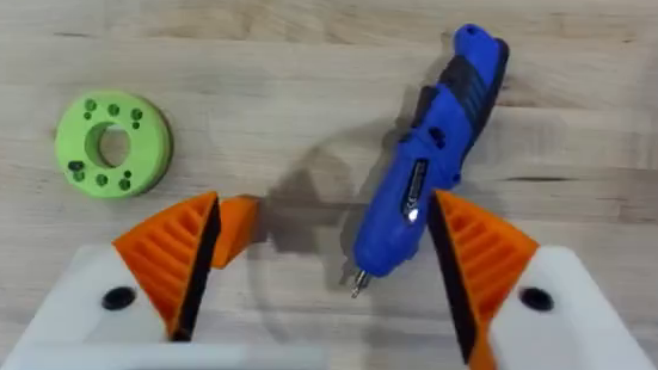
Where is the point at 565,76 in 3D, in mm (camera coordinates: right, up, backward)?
(191, 88, -358)

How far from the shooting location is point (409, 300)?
367 mm

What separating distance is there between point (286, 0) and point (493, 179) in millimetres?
226

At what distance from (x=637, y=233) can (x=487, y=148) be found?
13.9 centimetres

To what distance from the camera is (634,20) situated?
356 mm

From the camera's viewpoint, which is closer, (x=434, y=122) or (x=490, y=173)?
(x=434, y=122)

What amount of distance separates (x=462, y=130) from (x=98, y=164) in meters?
0.290

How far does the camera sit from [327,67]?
0.361m

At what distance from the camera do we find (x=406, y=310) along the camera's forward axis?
1.204ft

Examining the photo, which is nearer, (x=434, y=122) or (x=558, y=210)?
(x=434, y=122)

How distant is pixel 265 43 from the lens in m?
0.361

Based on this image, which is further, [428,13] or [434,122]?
[428,13]

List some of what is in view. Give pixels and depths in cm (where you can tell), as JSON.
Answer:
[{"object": "wedge", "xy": [243, 222], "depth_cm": 31.8}, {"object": "green perforated disc", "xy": [110, 145], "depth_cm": 36.5}, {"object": "screwdriver", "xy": [425, 195]}]

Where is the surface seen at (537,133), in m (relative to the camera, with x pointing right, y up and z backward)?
(0.170, 0.042, -0.360)

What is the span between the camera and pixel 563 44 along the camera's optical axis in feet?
1.173

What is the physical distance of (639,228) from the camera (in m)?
0.362

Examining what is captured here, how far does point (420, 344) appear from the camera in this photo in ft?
1.207

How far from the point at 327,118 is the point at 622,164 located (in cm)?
24.2
